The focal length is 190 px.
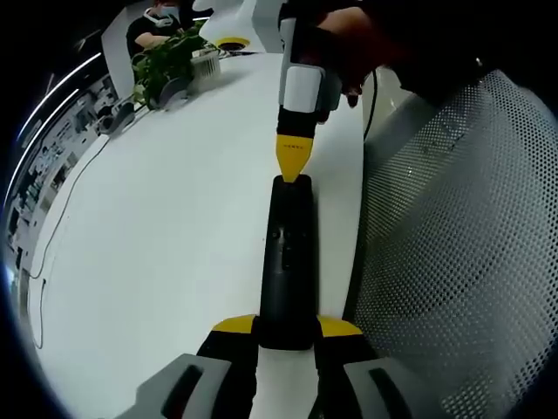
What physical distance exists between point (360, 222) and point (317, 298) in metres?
0.08

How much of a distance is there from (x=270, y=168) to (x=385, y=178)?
0.13 m

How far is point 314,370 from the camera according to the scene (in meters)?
0.10

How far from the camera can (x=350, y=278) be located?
0.461 ft

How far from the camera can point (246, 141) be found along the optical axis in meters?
0.23

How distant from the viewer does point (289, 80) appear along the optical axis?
86 mm

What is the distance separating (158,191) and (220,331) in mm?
203

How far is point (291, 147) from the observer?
0.404 feet

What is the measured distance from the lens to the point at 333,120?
0.842 ft

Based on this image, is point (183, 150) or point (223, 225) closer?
point (223, 225)

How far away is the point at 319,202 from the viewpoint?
6.87 inches

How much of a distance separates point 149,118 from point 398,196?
62.8 centimetres

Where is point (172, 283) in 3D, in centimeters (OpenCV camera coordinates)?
(-10.5, 5.3, 13.7)

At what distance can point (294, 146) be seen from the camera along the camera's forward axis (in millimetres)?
122

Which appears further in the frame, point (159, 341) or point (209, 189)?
point (209, 189)

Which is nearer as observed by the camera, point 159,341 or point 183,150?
point 159,341

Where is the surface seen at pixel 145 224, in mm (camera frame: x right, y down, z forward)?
(-169, 0, 170)
